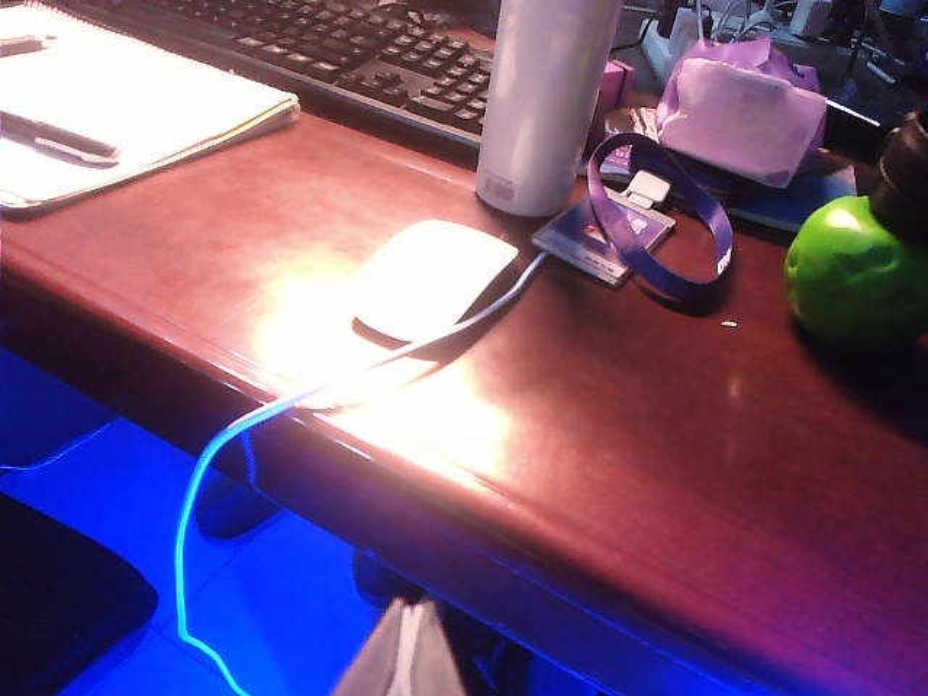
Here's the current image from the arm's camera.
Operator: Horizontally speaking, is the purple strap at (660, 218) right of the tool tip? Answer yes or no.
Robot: Yes.
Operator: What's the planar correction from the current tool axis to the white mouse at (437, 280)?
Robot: The gripper should go 1.3 cm to the left and 4.9 cm down.
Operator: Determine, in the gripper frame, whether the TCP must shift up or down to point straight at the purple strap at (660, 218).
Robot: Move down.
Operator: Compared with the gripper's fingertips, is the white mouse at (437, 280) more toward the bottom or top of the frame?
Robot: The white mouse at (437, 280) is closer to the top edge than the gripper's fingertips.
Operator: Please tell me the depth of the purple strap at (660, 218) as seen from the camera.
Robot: Close to 44.2 cm.
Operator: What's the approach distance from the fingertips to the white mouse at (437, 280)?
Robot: Close to 23.8 cm.
